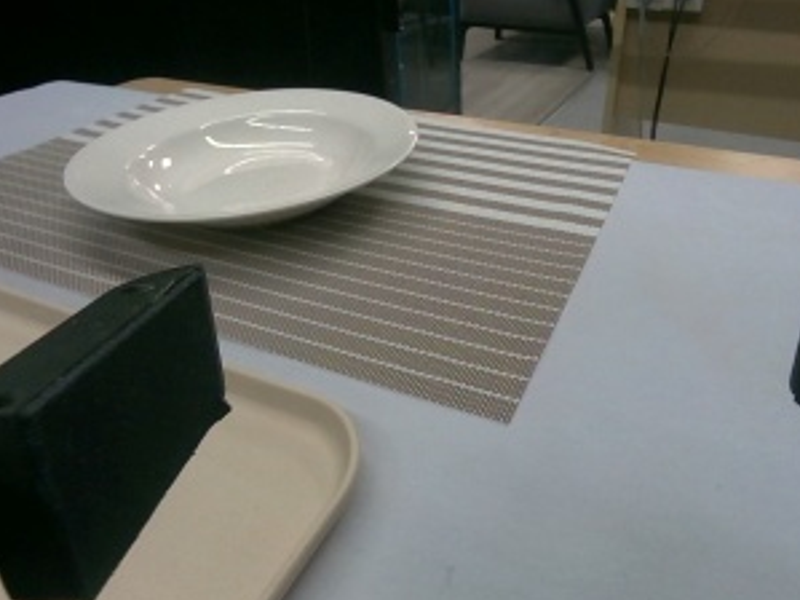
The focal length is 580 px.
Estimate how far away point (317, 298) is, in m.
0.291
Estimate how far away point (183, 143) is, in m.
0.409
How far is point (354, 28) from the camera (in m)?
1.482
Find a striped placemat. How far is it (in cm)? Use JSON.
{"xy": [400, 287], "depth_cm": 29.8}
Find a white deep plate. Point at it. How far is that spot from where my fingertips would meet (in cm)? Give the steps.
Where the fingertips would meet: at (510, 328), depth ≈ 11.2 cm
White deep plate: at (239, 159), depth ≈ 41.8 cm
Ahead = object depth - fingertip depth = 41.8 - 11.2 = 30.6 cm
Right of the fingertips ≈ -17.1 cm
Down from the fingertips ≈ -10.4 cm
Straight-line distance = √(ahead² + right² + down²) = √(30.6² + (-17.1)² + (-10.4)²) = 36.6 cm
